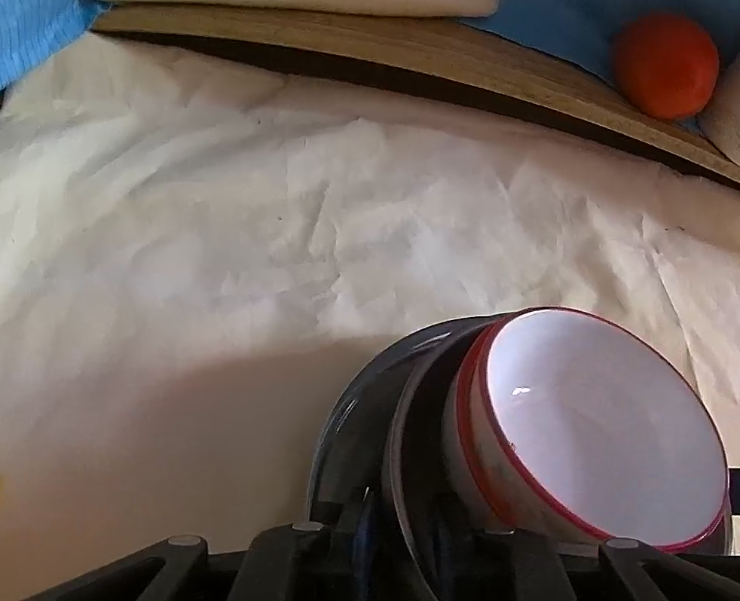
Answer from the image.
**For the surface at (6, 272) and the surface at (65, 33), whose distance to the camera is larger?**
the surface at (65, 33)

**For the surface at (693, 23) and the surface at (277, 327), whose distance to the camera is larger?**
the surface at (693, 23)

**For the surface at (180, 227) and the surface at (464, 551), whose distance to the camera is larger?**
the surface at (180, 227)

